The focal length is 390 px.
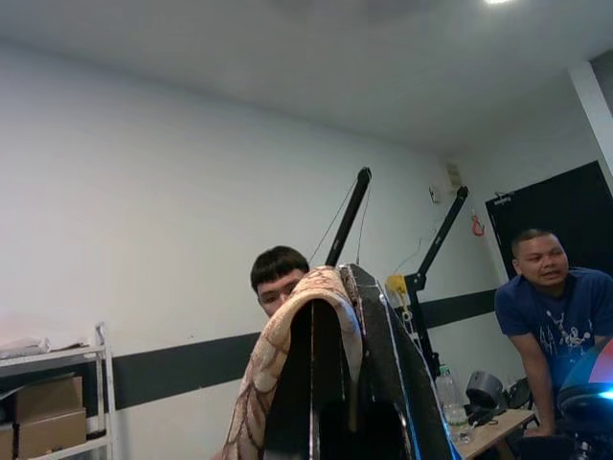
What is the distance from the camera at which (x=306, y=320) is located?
7.8 cm

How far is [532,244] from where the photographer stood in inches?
50.49

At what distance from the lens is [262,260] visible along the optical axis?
1039 mm

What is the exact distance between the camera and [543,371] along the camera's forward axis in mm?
1288

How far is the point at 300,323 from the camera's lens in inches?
3.08

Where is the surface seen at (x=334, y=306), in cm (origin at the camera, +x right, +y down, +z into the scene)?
(0.5, 1.5, 7.6)

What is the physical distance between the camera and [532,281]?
4.240 feet

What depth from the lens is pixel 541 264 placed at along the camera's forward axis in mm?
1257

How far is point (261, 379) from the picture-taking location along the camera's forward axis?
0.250 ft

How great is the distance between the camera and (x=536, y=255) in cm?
128.9
